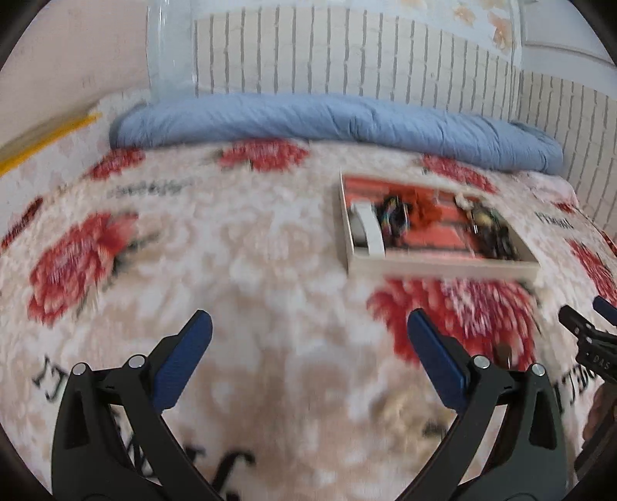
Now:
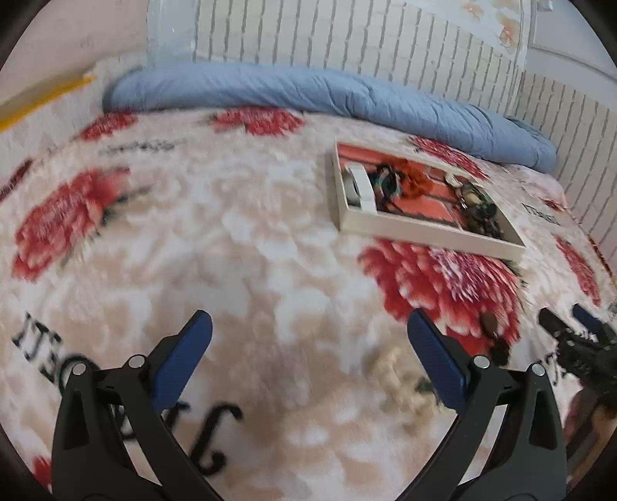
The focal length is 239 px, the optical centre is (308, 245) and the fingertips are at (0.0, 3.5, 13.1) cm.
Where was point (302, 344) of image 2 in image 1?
[311, 393]
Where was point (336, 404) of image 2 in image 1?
[344, 449]
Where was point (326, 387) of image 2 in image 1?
[334, 433]
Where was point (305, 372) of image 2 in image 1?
[315, 419]
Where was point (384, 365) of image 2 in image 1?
[391, 413]
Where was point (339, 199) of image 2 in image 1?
[347, 240]
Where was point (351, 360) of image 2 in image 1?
[359, 407]
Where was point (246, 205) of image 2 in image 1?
[253, 252]
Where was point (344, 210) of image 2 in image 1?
[351, 254]
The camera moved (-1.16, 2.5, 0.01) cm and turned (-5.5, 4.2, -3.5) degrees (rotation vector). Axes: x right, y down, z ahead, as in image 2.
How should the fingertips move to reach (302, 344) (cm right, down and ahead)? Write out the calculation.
Match in image 1: (311, 393)
Lens distortion: too large to triangulate
Depth by eye ≈ 17.0 cm
Right of the camera ≈ -0.5 cm
Down from the camera ≈ 7.5 cm
Offset = (right, down, depth) - fingertips = (-0.5, 7.5, 17.0) - (0.0, 3.5, 13.1) = (-0.5, 4.0, 3.9) cm
Would closing now pinch that exact spot? no
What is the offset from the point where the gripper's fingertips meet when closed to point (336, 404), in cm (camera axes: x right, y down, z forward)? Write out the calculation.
Match in image 1: (344, 449)
Lens distortion: too large to triangulate
Depth by eye ≈ 13.9 cm
Right of the camera ≈ 2.0 cm
Down from the camera ≈ 11.1 cm
Offset = (right, down, depth) - fingertips = (2.0, 11.1, 13.9) - (0.0, 3.5, 13.1) = (2.0, 7.6, 0.8) cm
Would closing now pinch that exact spot? no
